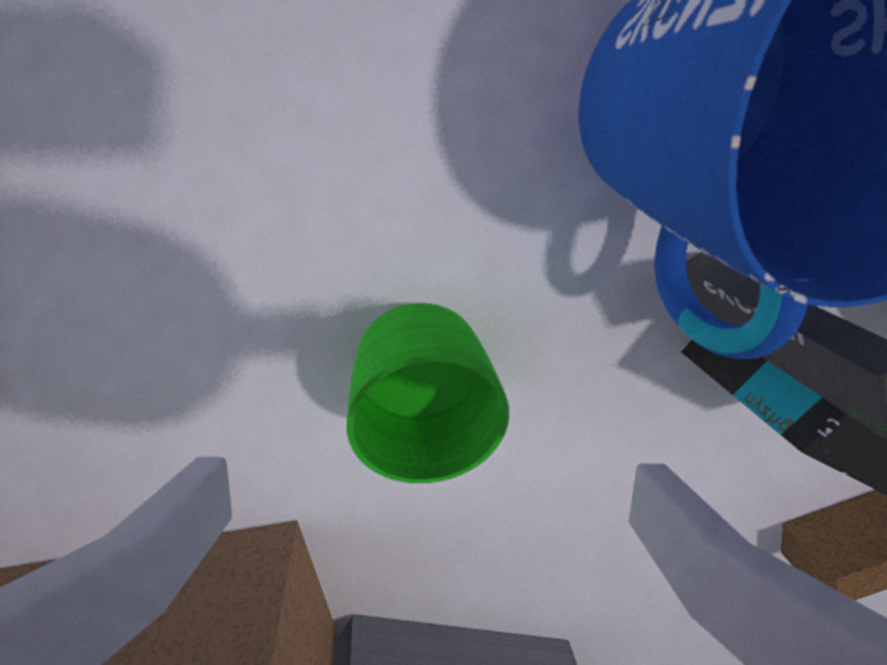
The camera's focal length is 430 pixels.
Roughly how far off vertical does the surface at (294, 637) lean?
~0°
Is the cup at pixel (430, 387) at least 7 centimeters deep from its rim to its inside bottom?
no
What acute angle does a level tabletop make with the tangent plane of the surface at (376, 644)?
~90°
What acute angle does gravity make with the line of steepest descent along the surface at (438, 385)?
~90°
